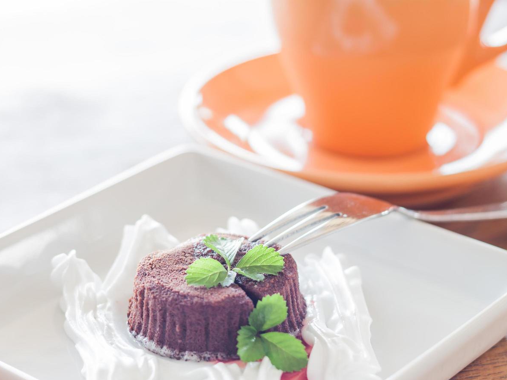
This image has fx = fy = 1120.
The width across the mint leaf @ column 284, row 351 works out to 1.3 cm.
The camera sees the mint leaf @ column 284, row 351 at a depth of 41.1 cm.
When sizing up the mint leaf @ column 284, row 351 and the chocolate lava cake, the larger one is the chocolate lava cake.
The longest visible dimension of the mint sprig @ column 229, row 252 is 3.8 cm.
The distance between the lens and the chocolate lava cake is 42.4 cm.
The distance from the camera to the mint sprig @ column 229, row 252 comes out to 44.5 cm.
